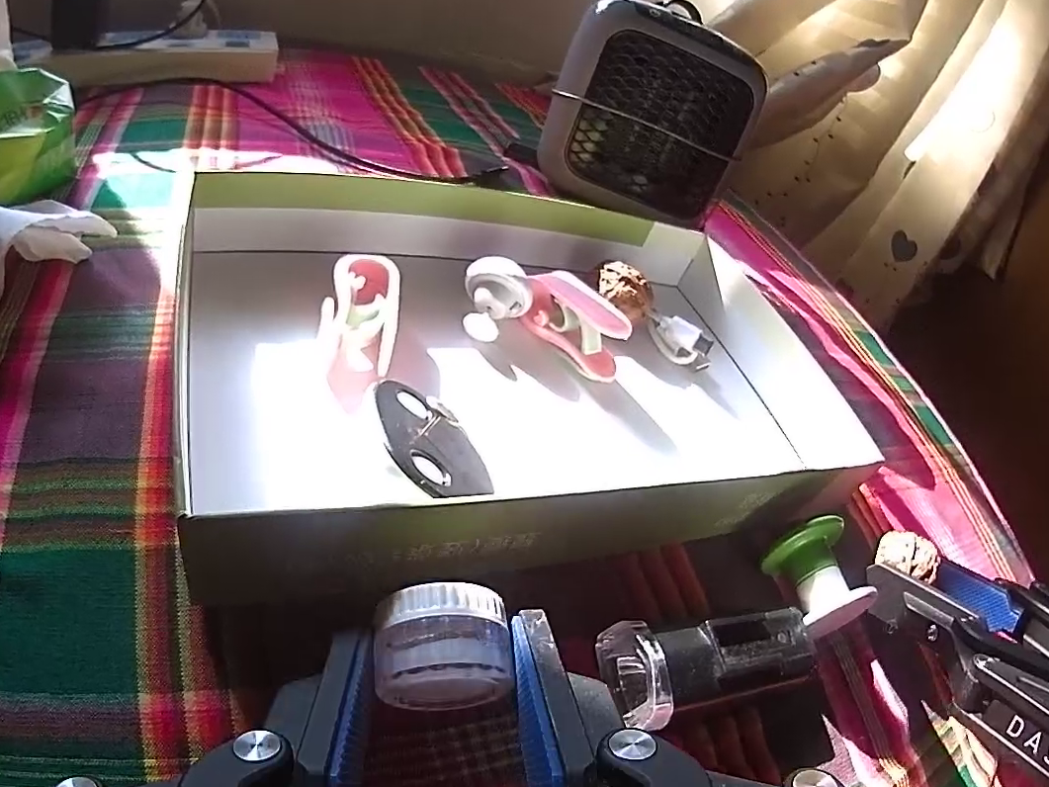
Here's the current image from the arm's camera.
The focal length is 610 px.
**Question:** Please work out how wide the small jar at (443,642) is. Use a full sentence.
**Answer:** The width of the small jar at (443,642) is 2.6 cm.

